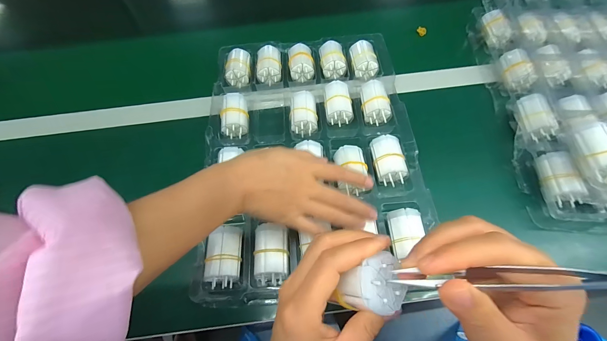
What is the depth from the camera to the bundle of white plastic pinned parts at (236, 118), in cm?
39.6
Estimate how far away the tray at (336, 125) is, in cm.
37.7
